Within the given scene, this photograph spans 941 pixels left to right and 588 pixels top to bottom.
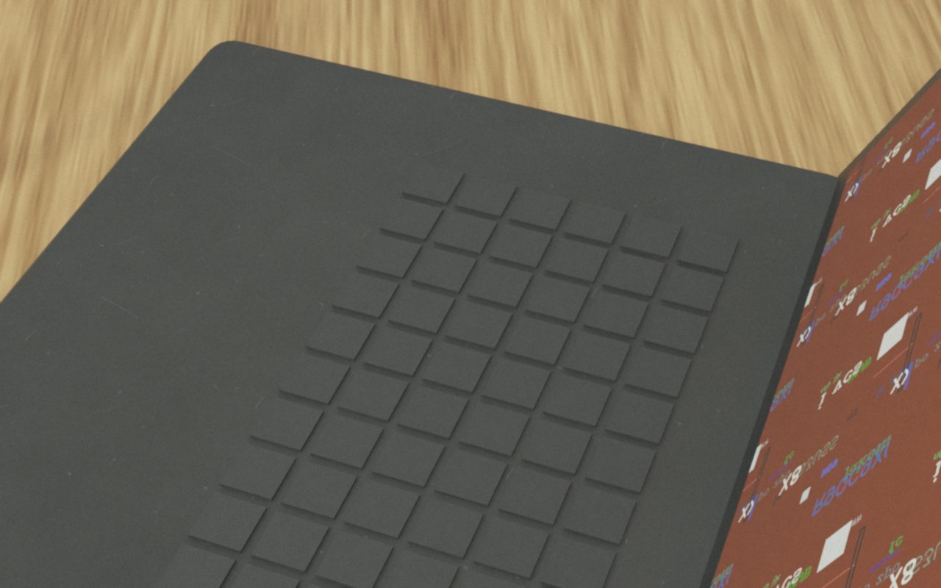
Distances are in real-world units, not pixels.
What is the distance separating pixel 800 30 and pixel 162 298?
27.4 centimetres

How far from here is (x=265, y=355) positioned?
19.69 inches

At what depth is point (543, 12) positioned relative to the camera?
2.126 ft

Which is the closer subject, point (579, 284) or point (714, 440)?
point (714, 440)

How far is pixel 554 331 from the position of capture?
50.5cm

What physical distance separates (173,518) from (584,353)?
5.16 inches

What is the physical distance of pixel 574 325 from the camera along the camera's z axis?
508 millimetres

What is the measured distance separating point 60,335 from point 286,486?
95 mm

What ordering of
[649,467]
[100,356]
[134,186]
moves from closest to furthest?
[649,467] → [100,356] → [134,186]

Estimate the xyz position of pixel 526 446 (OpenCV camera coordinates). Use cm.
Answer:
(1.6, 4.4, 47.3)

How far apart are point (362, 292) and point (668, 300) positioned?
0.314 ft

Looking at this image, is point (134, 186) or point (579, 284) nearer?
point (579, 284)

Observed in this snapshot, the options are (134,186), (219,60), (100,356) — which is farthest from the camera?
(219,60)

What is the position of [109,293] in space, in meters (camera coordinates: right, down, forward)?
(-0.113, 0.000, 0.520)

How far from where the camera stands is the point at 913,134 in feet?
1.637

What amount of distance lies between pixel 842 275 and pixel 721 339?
1.70 inches

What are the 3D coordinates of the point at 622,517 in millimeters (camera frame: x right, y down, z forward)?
(42, 61, 453)

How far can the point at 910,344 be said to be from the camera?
0.393 meters

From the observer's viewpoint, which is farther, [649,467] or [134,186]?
[134,186]

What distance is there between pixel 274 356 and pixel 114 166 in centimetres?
10.9

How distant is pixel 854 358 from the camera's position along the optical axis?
427mm

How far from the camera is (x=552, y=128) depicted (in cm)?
57.7

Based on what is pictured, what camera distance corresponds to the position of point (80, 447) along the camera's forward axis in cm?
47.5
